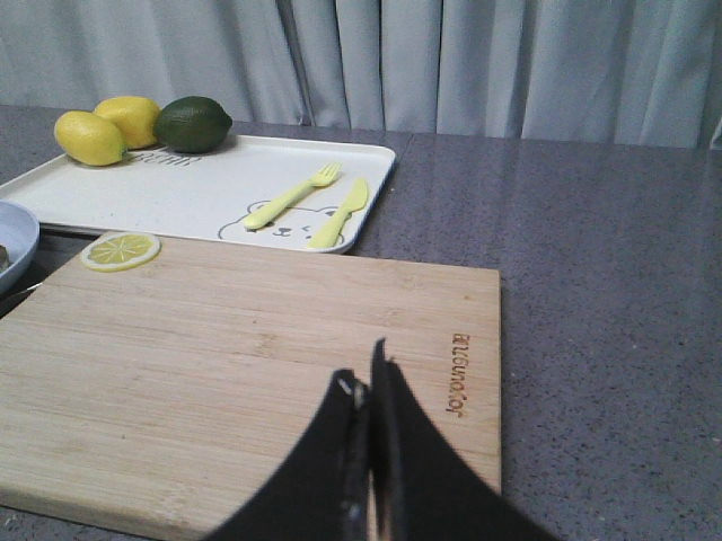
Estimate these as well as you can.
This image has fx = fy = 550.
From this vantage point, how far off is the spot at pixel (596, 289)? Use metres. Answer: 0.427
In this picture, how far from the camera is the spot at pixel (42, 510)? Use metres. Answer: 0.263
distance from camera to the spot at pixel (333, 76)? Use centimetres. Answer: 74.3
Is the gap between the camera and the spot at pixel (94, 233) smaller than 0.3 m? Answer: No
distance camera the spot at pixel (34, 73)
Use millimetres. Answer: 847
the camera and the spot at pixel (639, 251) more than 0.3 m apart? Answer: Yes
